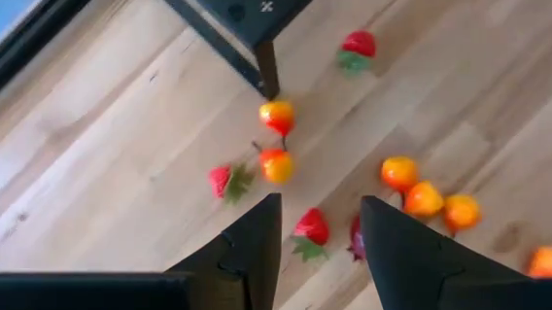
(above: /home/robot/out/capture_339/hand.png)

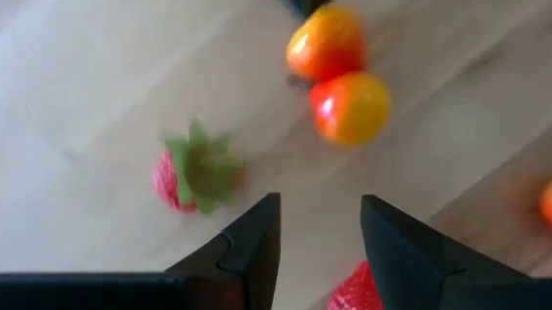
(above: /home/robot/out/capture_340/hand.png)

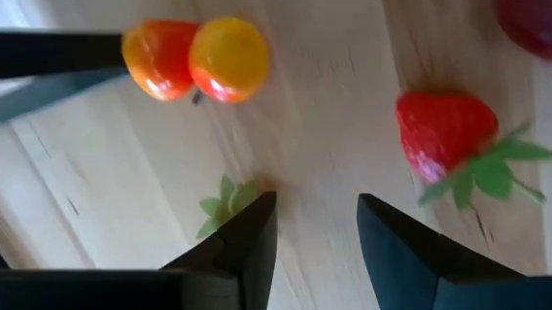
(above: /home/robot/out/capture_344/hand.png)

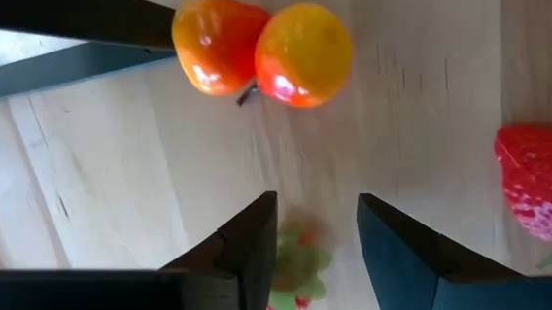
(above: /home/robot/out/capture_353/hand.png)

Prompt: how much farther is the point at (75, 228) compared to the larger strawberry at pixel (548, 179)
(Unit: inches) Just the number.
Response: 4

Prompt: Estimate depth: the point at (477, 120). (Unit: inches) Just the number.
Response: 4

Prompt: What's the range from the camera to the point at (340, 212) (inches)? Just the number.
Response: 5

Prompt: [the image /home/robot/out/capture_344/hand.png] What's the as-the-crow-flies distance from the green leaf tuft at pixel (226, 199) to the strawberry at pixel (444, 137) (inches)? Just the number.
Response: 4

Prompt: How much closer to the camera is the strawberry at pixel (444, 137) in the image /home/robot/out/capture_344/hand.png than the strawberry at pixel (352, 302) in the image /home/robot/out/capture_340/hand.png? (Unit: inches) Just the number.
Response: 1

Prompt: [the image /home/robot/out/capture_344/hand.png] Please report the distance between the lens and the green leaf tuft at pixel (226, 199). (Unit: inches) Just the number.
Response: 7

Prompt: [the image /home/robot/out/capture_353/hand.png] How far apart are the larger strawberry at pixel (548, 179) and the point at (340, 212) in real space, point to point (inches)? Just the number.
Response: 3

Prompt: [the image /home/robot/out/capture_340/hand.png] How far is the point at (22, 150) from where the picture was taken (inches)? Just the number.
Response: 7

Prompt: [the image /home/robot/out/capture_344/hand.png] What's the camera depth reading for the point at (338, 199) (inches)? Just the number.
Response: 6

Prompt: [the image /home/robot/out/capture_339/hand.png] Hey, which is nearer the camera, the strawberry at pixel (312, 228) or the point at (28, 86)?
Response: strawberry at pixel (312, 228)

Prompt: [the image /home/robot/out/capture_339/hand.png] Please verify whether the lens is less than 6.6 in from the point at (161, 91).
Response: No.

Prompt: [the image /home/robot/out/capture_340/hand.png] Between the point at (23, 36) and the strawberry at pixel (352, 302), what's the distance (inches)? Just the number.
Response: 9

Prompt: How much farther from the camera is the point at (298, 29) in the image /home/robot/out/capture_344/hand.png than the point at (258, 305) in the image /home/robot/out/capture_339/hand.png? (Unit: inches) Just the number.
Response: 2

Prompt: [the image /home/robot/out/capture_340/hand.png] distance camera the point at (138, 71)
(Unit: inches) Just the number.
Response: 7

